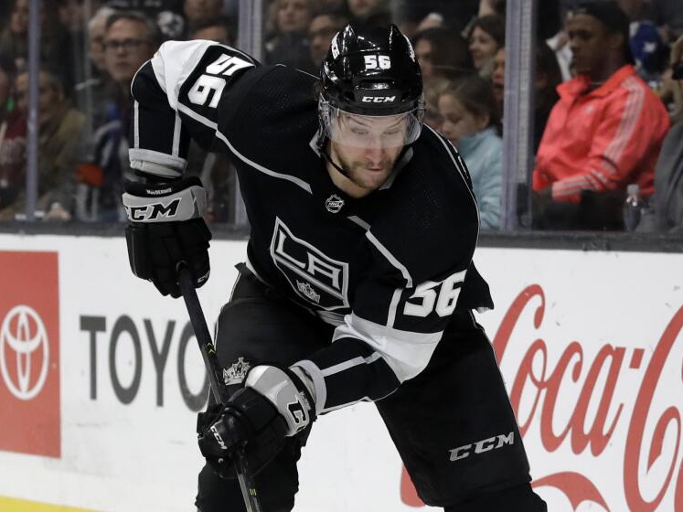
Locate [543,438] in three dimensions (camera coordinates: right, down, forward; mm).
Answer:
(510, 461, 6976)

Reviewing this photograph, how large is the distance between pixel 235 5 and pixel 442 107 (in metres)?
1.04

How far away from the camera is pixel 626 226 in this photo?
269 inches

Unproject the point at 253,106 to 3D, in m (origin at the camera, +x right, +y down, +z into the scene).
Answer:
(-0.17, -0.29, 5.39)

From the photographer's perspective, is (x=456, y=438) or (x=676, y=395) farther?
(x=676, y=395)

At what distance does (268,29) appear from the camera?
8321 millimetres

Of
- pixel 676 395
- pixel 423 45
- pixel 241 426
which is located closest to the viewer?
pixel 241 426

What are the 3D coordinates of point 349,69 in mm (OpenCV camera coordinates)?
(14, -322, 4785)

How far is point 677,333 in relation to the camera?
21.1 feet

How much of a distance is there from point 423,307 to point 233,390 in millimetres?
533

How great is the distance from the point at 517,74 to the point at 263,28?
123 cm

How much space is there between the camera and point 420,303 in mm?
4906

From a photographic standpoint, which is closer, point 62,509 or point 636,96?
point 636,96

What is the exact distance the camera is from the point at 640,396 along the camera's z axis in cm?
658

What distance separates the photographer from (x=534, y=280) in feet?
22.9

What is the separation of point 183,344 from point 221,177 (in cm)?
53

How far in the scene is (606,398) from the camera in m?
6.71

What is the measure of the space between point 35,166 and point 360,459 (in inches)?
90.1

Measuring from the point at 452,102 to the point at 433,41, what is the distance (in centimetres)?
18

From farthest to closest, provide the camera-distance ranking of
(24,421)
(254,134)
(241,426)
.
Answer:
(24,421), (254,134), (241,426)

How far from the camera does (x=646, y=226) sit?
676cm

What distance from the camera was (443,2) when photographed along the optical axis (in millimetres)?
7628

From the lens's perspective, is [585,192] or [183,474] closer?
[585,192]
